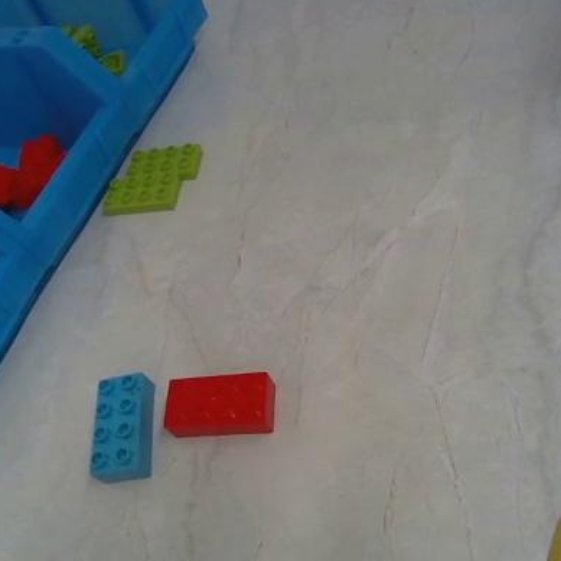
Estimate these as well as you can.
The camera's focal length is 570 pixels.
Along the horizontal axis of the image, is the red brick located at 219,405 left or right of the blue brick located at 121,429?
right
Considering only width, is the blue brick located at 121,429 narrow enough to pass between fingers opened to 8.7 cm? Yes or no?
yes
